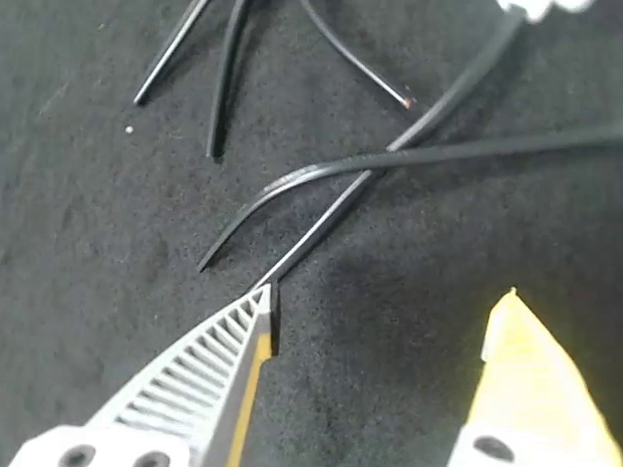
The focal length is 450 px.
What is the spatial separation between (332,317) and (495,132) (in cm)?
7.0

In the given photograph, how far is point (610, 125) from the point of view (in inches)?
4.66

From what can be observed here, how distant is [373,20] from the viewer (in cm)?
13.6

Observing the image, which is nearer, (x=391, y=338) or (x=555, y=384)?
(x=555, y=384)

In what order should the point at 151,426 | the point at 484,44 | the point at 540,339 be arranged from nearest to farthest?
the point at 151,426 < the point at 540,339 < the point at 484,44

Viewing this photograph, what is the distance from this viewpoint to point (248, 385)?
9.9 centimetres

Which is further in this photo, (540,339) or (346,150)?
(346,150)

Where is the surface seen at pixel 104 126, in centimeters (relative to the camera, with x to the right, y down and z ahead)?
(-7.5, -3.9, 16.3)

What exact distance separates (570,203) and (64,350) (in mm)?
171

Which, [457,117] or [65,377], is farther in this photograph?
[65,377]

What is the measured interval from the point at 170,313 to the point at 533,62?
133 mm

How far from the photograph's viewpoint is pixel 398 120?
133 millimetres

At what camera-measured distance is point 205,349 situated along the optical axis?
97 millimetres

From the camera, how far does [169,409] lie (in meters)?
0.08

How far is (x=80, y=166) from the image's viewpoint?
16.5cm

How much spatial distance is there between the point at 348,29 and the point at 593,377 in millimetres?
118

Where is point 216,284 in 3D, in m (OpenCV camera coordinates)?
(-0.031, 0.017, 0.148)

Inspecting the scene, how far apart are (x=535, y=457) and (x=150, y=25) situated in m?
0.17

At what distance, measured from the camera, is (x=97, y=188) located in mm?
163

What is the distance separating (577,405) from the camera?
3.33 inches

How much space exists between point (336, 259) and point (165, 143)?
72mm

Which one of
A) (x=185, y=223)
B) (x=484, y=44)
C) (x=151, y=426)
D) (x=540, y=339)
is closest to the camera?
(x=151, y=426)

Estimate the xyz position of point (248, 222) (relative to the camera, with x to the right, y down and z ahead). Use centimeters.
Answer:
(-2.0, -0.4, 14.6)
